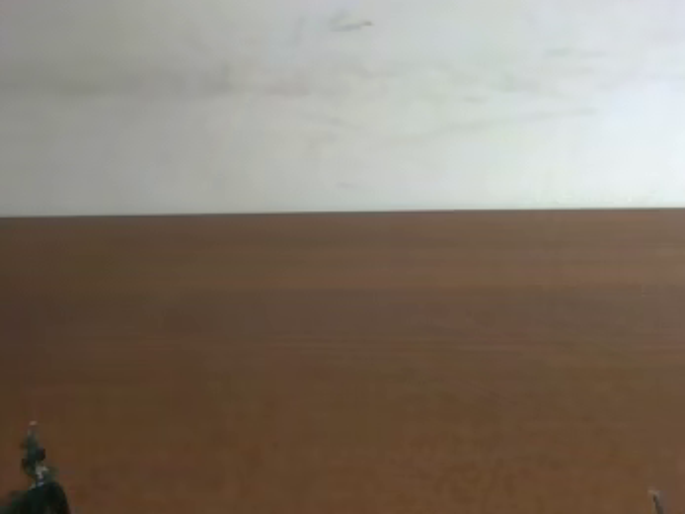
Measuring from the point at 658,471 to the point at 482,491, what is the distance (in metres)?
0.093

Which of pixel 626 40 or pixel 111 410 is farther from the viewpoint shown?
pixel 626 40

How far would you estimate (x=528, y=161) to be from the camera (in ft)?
1.954

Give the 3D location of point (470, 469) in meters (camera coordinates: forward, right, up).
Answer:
(0.323, 0.067, -0.110)

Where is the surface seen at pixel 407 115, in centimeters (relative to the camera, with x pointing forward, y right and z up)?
(58.5, 6.0, 12.7)

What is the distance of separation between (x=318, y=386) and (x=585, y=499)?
0.547ft

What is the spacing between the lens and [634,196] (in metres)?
0.602

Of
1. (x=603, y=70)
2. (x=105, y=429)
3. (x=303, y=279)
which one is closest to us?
(x=105, y=429)

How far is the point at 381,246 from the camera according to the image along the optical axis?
0.560 meters

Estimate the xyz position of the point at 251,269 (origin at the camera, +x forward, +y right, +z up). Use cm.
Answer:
(53.5, -7.3, -1.1)

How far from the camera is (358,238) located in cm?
57.9

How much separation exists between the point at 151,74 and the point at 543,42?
343 mm

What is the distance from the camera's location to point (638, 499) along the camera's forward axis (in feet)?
0.976

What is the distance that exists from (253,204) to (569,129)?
30.7 cm

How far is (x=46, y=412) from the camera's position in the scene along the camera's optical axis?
0.388 meters

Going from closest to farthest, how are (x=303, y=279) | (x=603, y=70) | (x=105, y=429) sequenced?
1. (x=105, y=429)
2. (x=303, y=279)
3. (x=603, y=70)

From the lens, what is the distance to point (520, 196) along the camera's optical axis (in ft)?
2.006

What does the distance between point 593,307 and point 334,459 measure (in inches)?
9.16

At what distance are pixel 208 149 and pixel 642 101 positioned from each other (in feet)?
1.306

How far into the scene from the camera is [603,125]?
0.574 m

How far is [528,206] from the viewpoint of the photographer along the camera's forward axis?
0.615 metres

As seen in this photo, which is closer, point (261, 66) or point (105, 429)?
point (105, 429)

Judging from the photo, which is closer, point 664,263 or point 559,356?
point 559,356
